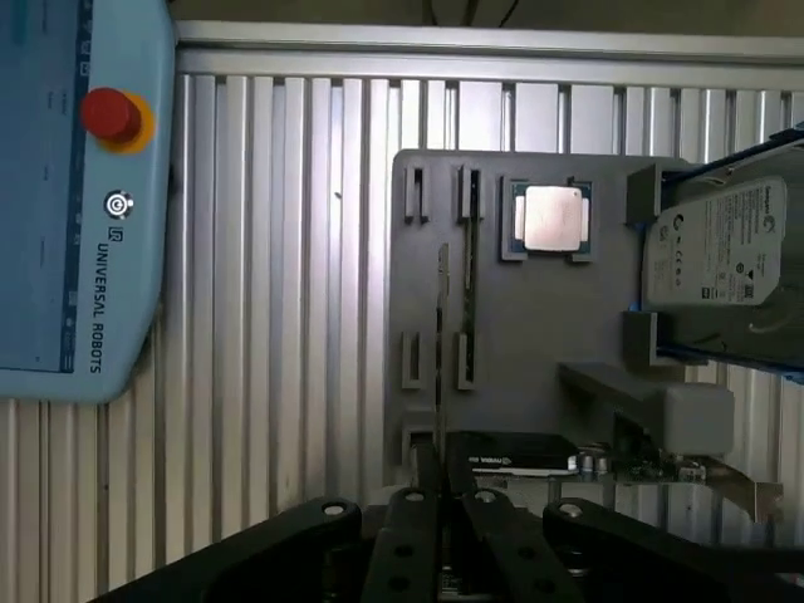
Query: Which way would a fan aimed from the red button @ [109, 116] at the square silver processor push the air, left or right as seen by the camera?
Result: right
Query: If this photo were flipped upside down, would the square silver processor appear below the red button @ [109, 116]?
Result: no
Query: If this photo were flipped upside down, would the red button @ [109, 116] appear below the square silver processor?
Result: yes
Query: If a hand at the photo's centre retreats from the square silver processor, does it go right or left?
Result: left
